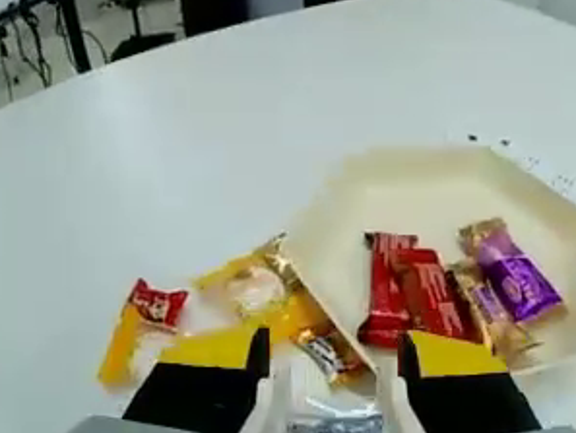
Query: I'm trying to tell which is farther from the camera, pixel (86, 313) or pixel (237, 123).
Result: pixel (237, 123)
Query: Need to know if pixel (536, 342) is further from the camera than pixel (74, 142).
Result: no
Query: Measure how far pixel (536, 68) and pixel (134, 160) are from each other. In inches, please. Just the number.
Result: 21.8
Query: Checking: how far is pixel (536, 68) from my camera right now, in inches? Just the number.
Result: 19.5
